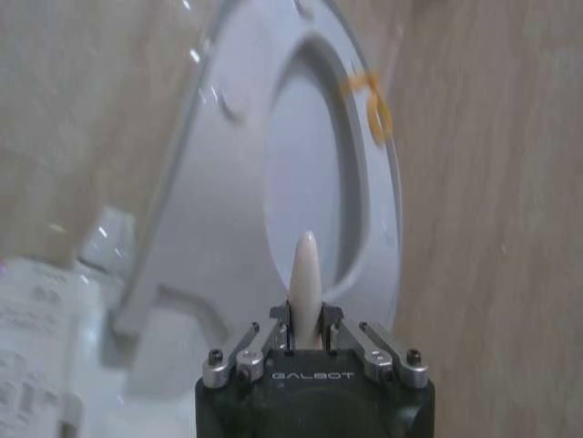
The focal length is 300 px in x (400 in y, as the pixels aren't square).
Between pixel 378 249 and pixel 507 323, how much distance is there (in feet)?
1.16

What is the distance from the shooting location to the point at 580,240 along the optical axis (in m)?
0.55

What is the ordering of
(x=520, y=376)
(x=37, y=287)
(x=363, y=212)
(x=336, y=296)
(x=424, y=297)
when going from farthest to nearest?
(x=424, y=297) > (x=520, y=376) > (x=363, y=212) > (x=336, y=296) > (x=37, y=287)

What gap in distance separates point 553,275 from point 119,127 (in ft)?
2.72

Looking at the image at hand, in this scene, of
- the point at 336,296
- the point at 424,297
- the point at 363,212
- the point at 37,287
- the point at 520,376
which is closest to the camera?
the point at 37,287

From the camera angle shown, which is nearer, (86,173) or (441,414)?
(86,173)

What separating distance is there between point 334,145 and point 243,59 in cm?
22.8

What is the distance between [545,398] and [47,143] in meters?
0.89

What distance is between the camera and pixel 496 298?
62.1 cm

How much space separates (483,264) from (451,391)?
8.77 inches

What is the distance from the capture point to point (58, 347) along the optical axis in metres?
0.25

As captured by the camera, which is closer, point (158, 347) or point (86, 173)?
point (158, 347)

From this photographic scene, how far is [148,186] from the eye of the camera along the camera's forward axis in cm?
54.6

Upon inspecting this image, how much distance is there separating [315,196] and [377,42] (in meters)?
0.70

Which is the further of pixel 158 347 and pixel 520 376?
pixel 520 376

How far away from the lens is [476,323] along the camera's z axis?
2.082ft

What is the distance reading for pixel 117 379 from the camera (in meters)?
0.29

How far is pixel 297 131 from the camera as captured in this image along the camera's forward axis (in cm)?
47.1

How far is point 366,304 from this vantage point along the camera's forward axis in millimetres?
427

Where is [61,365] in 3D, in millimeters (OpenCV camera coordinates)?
(-180, 84, 232)

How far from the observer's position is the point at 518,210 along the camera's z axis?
0.64m

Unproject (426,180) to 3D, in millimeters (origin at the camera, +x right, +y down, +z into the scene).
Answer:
(380, -89, 829)

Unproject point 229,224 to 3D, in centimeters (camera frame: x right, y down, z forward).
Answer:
(-6.6, 0.2, 31.2)
